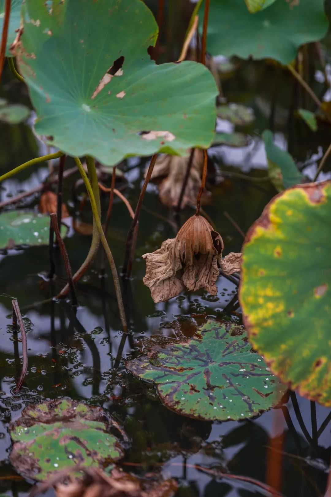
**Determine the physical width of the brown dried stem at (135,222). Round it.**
Roughly 1 cm.

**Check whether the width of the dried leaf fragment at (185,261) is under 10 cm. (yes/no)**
No.

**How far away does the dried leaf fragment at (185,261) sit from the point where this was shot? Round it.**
Roughly 116 cm.

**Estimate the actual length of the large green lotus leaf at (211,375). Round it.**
Roughly 24 cm.

